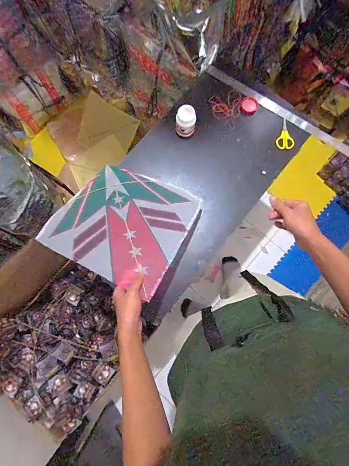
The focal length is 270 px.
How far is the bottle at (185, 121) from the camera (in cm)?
80.5
